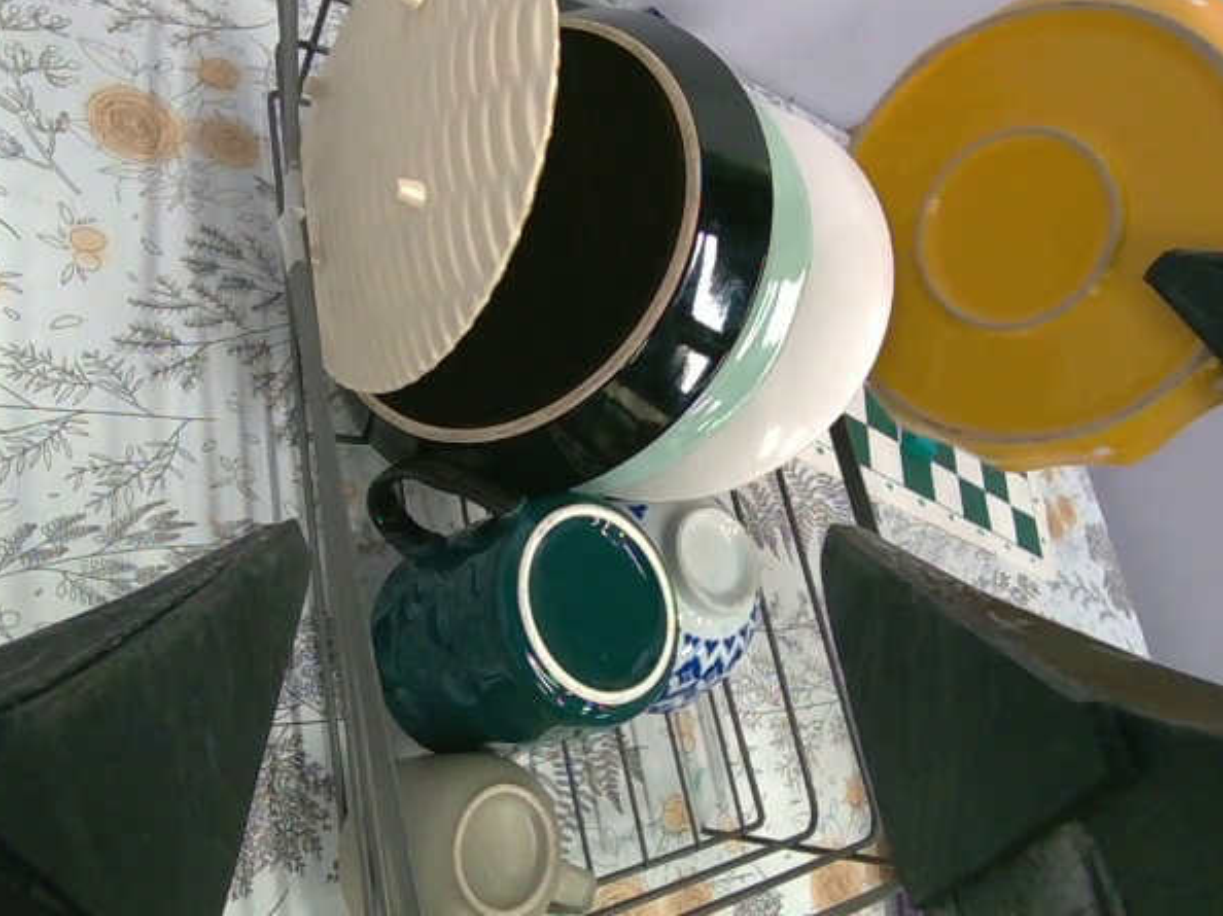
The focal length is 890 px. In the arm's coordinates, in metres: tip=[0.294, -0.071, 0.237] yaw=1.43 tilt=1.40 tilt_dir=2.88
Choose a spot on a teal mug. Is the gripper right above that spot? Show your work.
Teal mug: at (526, 602)
Going straight down, the gripper lands at: (192, 729)
Error right in the picture ~ 0.068 m
Error up in the picture ~ 0.032 m
Picture right, in the arm's axes = (cos(yaw), sin(yaw)) = (cos(1.43), sin(1.43)) = (0.140, 0.990)
Picture up, in the arm's axes = (-sin(yaw), cos(yaw)) = (-0.990, 0.140)
Move = error right * picture right + error up * picture up = 0.068 * (0.140, 0.990) + 0.032 * (-0.990, 0.140) = (-0.022, 0.072) m
Goal = tip + move = (0.294, -0.071) + (-0.022, 0.072) = (0.272, 0.001) m
Length of the move = sqrt((-0.022)**2 + 0.072**2) = 0.075 m
Lined up (within 0.02 m)? 0.075 >= 0.02, so no
